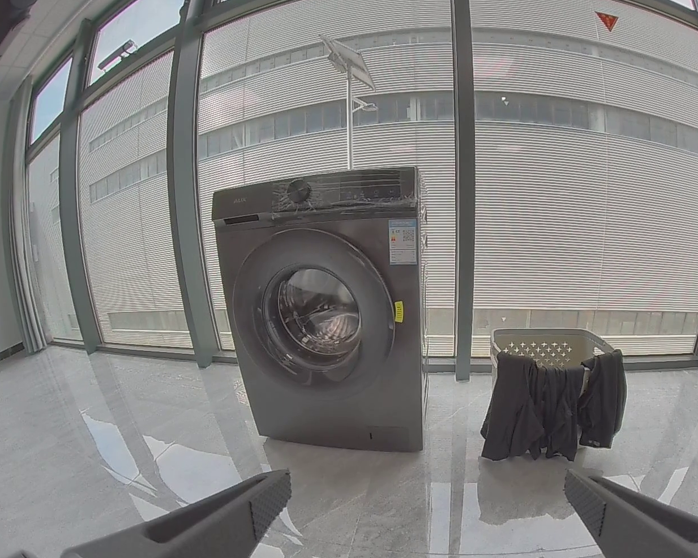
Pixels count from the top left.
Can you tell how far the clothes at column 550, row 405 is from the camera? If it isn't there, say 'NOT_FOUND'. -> 23.6 inches
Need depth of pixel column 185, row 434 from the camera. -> 40.6 inches
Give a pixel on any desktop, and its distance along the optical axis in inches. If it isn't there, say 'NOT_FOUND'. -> NOT_FOUND
